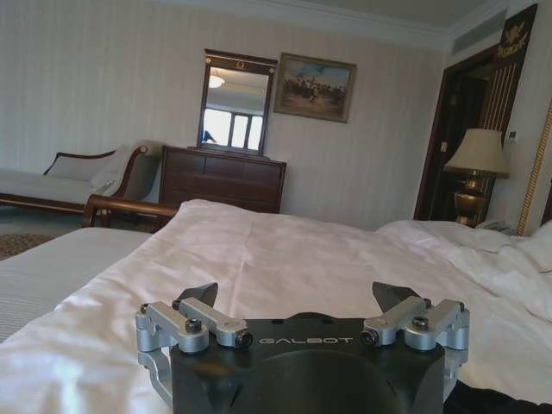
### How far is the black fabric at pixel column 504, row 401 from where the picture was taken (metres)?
0.429 m

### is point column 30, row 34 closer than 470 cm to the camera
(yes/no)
yes

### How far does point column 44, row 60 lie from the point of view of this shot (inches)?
132.4 in

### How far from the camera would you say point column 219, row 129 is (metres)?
3.543 m

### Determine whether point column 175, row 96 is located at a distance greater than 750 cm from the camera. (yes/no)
no

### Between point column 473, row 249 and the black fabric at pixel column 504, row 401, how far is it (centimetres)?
89.7 cm

